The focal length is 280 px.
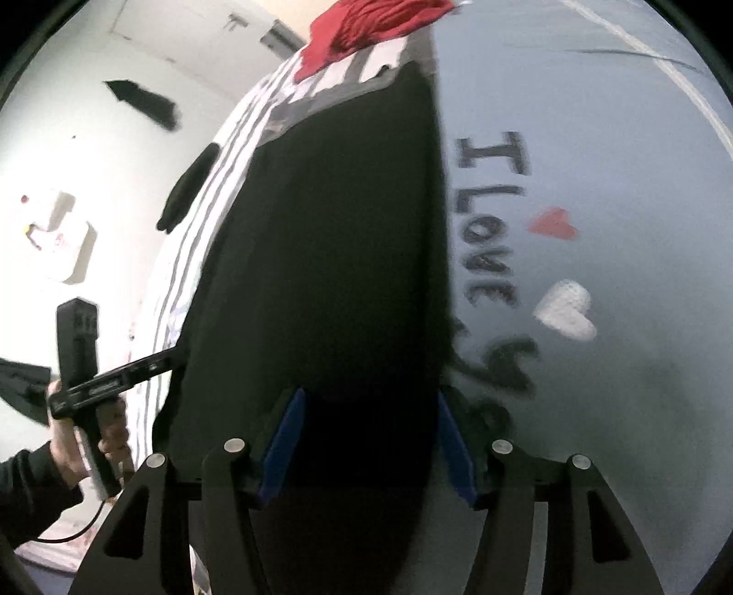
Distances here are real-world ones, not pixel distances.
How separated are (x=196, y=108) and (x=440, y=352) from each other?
279.4cm

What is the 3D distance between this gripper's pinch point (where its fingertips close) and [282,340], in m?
0.056

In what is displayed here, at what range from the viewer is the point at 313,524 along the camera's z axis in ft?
0.351

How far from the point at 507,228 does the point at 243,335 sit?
160mm

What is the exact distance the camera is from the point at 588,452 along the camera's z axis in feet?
0.234

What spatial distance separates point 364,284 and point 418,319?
1.25 inches

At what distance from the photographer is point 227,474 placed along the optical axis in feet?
0.198

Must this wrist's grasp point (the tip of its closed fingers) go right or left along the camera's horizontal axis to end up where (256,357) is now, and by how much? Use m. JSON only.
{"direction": "left", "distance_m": 0.066}

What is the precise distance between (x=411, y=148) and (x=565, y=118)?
0.100 metres

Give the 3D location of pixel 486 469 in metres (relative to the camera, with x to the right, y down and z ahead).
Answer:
(0.033, 0.043, 0.066)

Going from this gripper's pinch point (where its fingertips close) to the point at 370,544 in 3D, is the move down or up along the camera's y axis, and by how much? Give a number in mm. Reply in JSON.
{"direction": "down", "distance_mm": 66}

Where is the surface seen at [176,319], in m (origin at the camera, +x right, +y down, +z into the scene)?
(-0.295, 0.003, 0.366)

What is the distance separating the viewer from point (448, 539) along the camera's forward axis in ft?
0.285

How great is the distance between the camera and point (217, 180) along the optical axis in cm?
48.6

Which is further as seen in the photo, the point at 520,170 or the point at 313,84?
the point at 313,84

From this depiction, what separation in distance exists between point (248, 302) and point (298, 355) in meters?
0.060

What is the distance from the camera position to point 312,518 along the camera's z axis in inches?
4.26

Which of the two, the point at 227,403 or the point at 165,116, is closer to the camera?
the point at 227,403

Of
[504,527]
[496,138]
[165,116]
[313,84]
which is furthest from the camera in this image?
[165,116]

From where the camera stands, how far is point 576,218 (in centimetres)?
9.3

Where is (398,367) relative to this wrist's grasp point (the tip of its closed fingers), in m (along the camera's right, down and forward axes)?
(0.012, -0.015, -0.010)

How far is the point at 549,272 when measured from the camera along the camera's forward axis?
3.83 inches

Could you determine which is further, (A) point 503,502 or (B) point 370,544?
(B) point 370,544

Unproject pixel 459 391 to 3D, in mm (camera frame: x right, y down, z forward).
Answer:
(37, 29, 105)

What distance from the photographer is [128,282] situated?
141.7cm

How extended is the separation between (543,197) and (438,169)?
0.205ft

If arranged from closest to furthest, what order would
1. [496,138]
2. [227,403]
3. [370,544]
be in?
[370,544] → [496,138] → [227,403]
